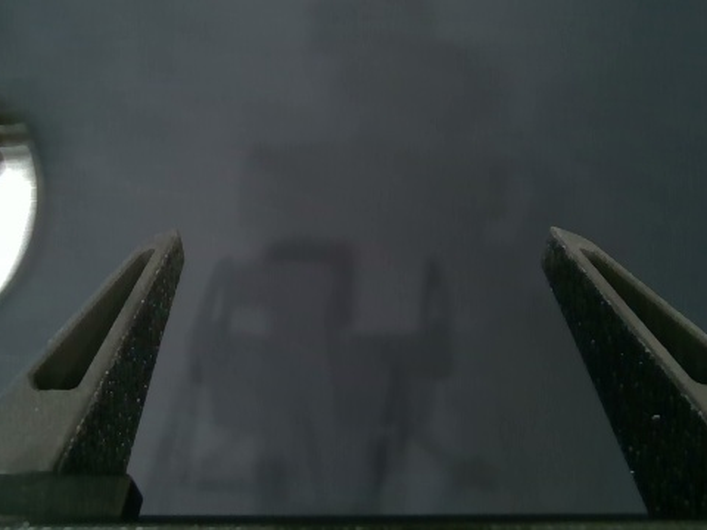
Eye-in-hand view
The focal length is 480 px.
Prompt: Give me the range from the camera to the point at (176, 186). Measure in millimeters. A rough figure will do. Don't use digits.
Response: two hundred twenty-six millimetres

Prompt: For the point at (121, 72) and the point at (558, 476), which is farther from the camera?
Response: the point at (558, 476)

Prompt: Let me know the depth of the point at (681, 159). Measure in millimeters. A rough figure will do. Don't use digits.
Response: two hundred fifty-nine millimetres

